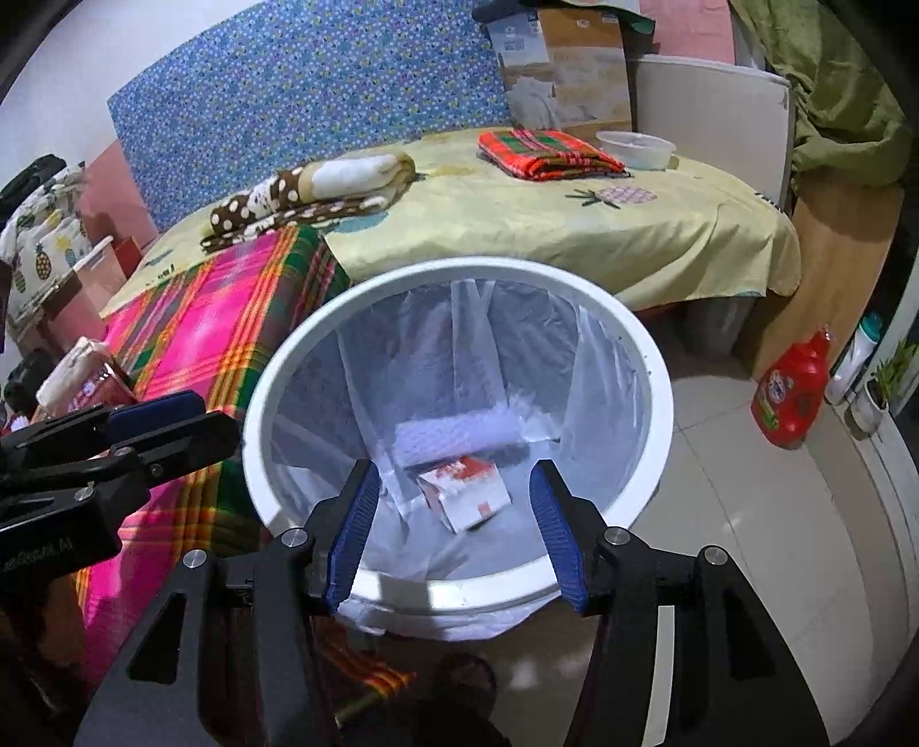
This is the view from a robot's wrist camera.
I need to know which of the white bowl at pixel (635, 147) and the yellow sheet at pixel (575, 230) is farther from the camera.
The white bowl lies farther out.
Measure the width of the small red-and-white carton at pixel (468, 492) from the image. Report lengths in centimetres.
5.7 cm, roughly.
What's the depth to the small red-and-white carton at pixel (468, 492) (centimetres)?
Estimated at 25.3 cm.
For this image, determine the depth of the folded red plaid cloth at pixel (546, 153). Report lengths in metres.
0.613 m, roughly.
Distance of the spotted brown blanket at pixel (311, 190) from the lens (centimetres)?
The camera is 60.0 cm from the spotted brown blanket at pixel (311, 190).
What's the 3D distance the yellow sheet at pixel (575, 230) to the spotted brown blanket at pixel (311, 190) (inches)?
Around 20.0 in.
